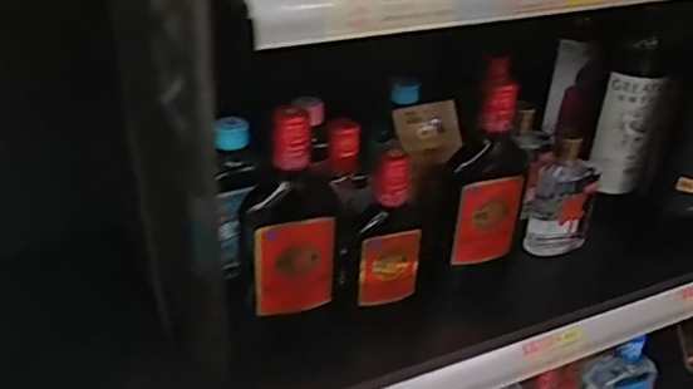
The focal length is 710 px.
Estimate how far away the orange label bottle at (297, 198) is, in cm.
56.8
